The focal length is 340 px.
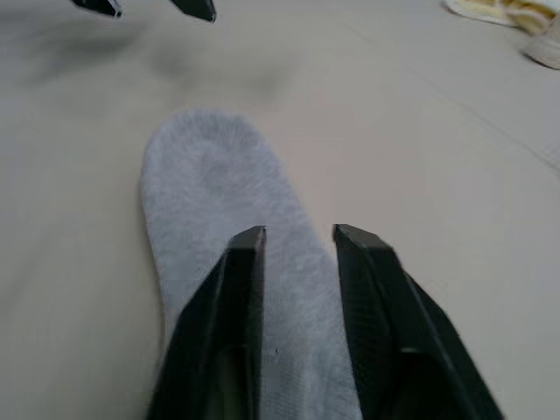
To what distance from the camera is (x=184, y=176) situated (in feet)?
0.546

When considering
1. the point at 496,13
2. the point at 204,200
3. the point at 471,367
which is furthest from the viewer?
the point at 496,13

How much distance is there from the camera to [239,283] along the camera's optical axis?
0.221ft

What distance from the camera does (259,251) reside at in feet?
0.268

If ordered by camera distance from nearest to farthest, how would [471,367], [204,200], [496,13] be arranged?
[471,367] → [204,200] → [496,13]

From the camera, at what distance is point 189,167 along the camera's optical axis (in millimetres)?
171

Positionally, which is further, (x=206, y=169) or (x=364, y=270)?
(x=206, y=169)

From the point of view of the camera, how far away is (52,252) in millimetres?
154

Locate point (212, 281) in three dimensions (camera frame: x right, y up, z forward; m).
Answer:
(-0.014, -0.015, 0.070)

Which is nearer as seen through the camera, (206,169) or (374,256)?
(374,256)

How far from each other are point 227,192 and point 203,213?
0.052 ft

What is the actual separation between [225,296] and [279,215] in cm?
9.0

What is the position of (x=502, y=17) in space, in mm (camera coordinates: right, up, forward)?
(335, 282, 510)

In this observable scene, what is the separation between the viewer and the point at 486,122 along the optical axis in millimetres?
279

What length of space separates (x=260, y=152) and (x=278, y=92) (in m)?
0.106

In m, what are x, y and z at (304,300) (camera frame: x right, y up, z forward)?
(0.009, -0.034, 0.123)

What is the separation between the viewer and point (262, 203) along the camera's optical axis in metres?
0.158

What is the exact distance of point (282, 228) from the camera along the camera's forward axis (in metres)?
0.148

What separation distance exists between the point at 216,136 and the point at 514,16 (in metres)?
0.567

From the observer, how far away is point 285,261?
0.445 ft

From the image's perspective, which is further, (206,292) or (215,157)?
(215,157)

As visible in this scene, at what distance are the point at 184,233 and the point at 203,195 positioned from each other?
0.072ft
